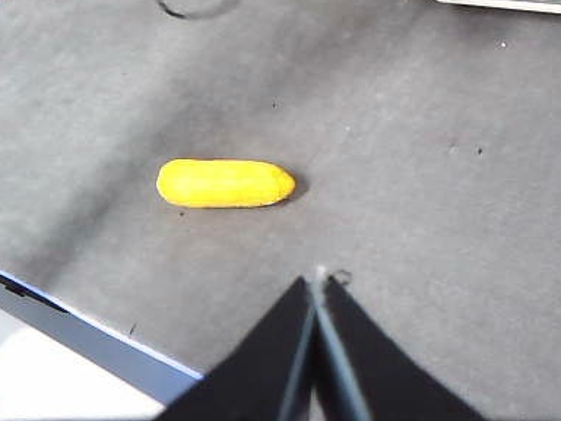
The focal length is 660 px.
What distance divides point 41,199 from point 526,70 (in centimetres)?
49.8

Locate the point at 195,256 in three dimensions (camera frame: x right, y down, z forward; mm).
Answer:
(-75, 41, 594)

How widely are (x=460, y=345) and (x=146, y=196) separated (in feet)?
1.106

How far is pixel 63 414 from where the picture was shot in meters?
0.566

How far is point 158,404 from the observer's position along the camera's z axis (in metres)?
0.540

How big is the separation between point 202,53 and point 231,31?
0.041 metres

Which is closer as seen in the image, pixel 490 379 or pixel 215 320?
pixel 490 379

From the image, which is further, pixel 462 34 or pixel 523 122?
pixel 462 34

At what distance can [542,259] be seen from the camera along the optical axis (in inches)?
18.40

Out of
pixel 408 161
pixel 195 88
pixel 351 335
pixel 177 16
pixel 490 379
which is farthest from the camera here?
pixel 177 16

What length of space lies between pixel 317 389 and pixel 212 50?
0.644 meters

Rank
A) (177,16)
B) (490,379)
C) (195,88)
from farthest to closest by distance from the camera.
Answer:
(177,16)
(195,88)
(490,379)

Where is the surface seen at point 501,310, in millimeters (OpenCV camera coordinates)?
(156, 70, 462)

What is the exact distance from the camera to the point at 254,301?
21.53 inches

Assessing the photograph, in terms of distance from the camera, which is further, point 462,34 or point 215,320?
point 462,34

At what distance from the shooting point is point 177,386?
1.784 ft

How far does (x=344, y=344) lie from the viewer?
10.1 centimetres

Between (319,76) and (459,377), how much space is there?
1.054 ft

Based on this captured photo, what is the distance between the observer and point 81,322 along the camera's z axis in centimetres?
61.3

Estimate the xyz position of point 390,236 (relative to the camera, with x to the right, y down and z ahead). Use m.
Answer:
(0.088, 0.021, 0.525)

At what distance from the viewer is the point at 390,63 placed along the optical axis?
0.614m

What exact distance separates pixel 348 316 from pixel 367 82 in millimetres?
527

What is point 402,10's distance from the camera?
64.1 cm
